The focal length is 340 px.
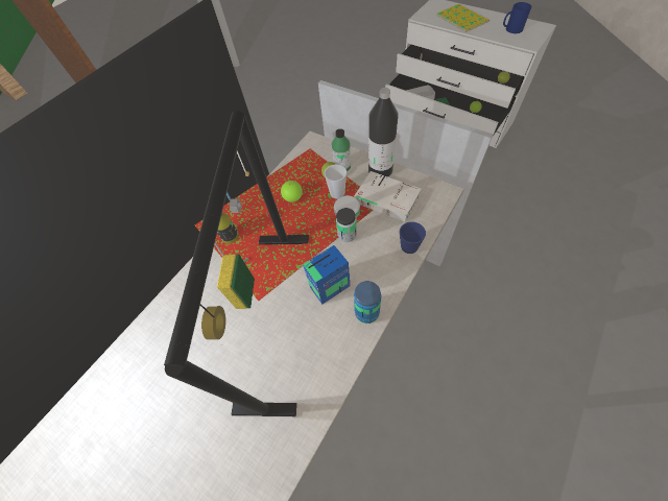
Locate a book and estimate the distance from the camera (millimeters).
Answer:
(387,195), 1132 millimeters

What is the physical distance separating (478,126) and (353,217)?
51.57 inches

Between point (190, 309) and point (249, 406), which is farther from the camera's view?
point (249, 406)

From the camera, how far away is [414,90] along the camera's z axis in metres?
2.144

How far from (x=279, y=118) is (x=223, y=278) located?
2218mm

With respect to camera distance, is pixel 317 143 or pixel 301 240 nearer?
pixel 301 240

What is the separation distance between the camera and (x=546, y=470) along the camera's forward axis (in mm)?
1327

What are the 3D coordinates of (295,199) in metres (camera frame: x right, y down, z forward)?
(-0.129, -0.171, 1.157)

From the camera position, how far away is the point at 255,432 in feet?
2.709

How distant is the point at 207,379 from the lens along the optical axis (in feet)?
1.672

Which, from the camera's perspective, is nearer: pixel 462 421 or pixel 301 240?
pixel 301 240

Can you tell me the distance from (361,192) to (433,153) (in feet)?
1.100

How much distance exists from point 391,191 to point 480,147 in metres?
0.324

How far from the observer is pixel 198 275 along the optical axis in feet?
1.645

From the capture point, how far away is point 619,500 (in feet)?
4.147

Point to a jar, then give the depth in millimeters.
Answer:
[366,302], 831 millimeters

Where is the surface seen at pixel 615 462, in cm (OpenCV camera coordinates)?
(108.6, 82.0, 132.3)

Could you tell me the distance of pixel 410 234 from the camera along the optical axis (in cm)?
105.2

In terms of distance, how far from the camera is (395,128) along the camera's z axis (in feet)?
3.443

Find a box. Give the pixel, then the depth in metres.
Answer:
(328, 273), 0.869 metres
